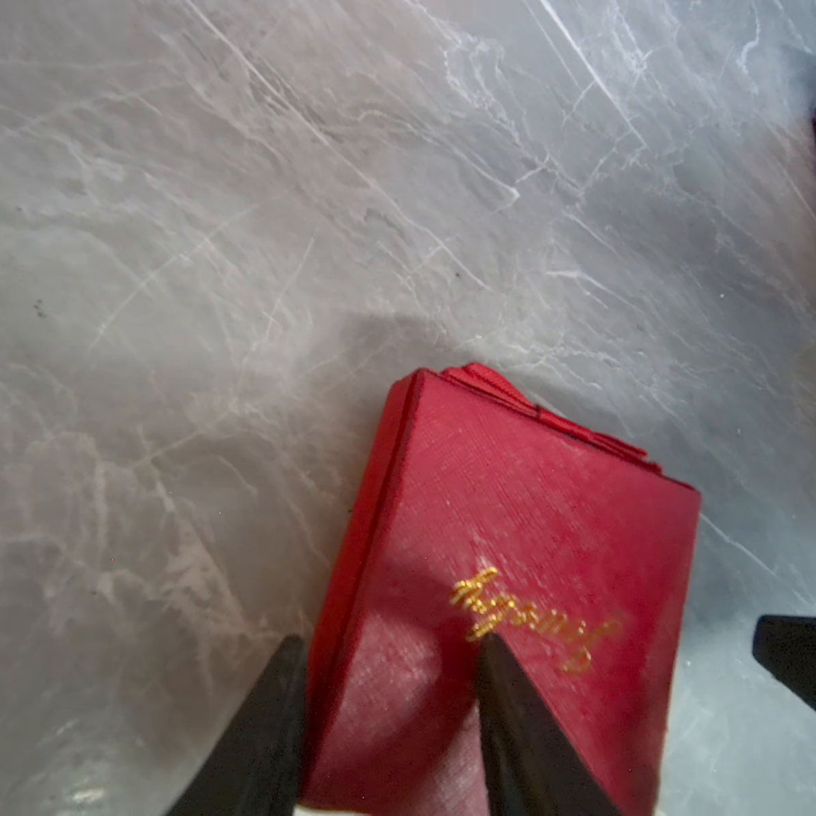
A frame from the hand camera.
the box @ (519, 536) left-right offset relative to the gripper ... 3 cm to the right.
Wrist camera up/down from the gripper axis toward the box @ (519, 536) ... Up.
